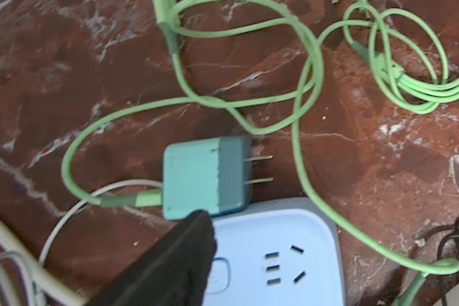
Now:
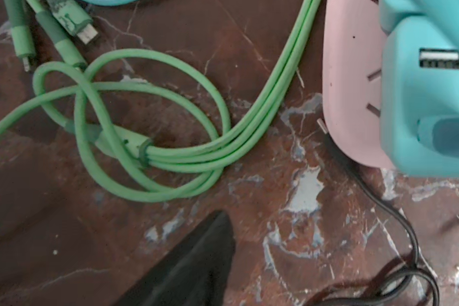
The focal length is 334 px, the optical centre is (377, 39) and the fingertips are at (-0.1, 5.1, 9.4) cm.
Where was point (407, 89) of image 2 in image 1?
out of view
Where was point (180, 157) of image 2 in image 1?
[421, 87]
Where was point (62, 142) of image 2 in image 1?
[341, 52]
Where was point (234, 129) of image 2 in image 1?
[453, 82]
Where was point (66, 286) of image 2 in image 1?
[326, 141]
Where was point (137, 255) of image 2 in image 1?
[372, 138]
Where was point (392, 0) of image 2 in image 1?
out of view
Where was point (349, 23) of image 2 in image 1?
out of view
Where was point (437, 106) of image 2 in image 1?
out of view
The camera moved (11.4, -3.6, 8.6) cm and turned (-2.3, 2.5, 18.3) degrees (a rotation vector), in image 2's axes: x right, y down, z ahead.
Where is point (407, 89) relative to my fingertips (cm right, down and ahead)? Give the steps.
Same point in image 1: out of view, so can't triangulate
Depth by eye ≈ 9.0 cm
Right of the camera = (x - centre x) · depth / focal length = (407 - 377) · 9.0 / 334 = 0.8 cm
Down from the camera = (y - centre y) · depth / focal length = (89 - 39) · 9.0 / 334 = 1.3 cm
Offset = (right, down, depth) - fingertips = (0.8, 1.3, 9.0) - (-0.1, 5.1, 9.4) = (0.9, -3.8, -0.4) cm
Is that point where the fingertips would close? no
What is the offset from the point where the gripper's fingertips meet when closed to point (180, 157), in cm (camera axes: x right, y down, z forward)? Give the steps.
Same point in image 1: (421, 87)
Lens distortion: small
With the camera's turn undone = (421, 87) rotated by (2.3, -2.5, -18.3) degrees = (417, 60)
Disparity in x = 417 - 180 = 237 px
Pixels from centre = 417 - 377 = 40 px
Depth = (focal length · move right - pixels from centre · move ahead) / disparity = (334 · 11.4 - 40 · 8.6) / 237 = (3807.6 - 344) / 237 = 3463.6 / 237 = 14.6 cm
Right of the camera ≈ -8.6 cm
Down from the camera ≈ 4.8 cm
Offset = (right, down, depth) - fingertips = (-8.6, 4.8, 14.6) - (-0.1, 5.1, 9.4) = (-8.5, -0.3, 5.2) cm
Is that point where the fingertips would close? no
